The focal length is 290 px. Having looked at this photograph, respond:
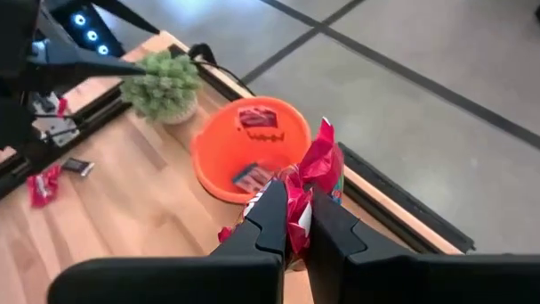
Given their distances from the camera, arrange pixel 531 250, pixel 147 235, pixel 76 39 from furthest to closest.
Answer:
pixel 76 39 → pixel 531 250 → pixel 147 235

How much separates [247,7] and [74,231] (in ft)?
7.250

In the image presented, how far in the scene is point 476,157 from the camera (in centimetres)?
133.1

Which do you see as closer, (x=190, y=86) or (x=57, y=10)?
(x=190, y=86)

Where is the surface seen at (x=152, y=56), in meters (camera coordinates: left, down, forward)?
(0.219, -0.178, 0.537)

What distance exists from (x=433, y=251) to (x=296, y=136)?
25.2cm

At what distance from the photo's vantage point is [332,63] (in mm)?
1806

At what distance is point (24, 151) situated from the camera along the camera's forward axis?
0.583 metres

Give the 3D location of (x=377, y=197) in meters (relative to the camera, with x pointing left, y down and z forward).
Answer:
(-0.170, 0.071, 0.455)

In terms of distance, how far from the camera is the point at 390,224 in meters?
0.432

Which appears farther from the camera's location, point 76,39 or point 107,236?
point 76,39

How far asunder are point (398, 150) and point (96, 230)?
1.316 metres

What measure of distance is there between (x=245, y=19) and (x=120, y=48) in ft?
3.166

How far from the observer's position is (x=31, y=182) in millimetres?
590

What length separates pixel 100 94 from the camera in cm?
68.3

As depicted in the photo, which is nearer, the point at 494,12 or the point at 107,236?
the point at 107,236

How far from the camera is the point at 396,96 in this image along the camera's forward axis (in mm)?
1591

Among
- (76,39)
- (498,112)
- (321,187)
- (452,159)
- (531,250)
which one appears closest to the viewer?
(321,187)

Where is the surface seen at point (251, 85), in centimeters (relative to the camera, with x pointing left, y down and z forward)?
(11.6, -42.0, 181.5)

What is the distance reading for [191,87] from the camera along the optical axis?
556 millimetres

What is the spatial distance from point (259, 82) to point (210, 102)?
1.228 m

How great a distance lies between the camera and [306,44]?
1943 mm

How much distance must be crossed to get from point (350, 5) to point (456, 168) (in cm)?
141.1
